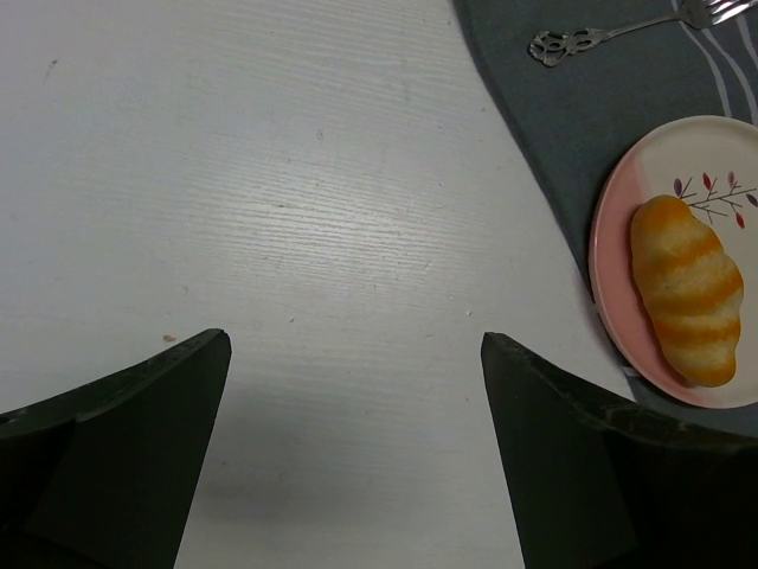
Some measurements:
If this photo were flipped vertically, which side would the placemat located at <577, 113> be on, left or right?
right
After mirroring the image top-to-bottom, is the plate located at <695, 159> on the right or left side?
right
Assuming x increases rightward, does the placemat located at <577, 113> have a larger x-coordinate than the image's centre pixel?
yes
